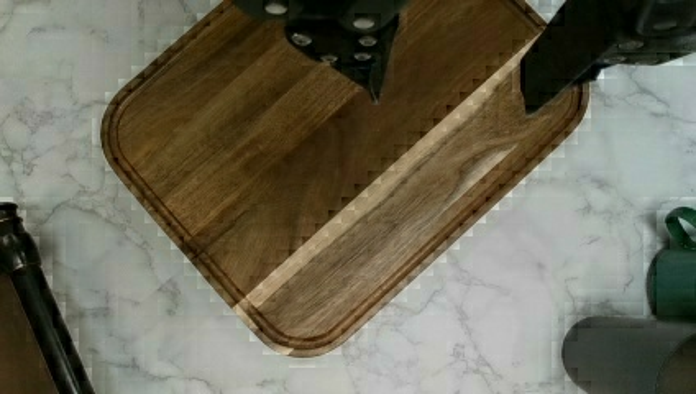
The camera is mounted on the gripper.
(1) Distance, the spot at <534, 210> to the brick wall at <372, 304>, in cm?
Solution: I don't see any brick wall in this image.
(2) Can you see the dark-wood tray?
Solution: yes
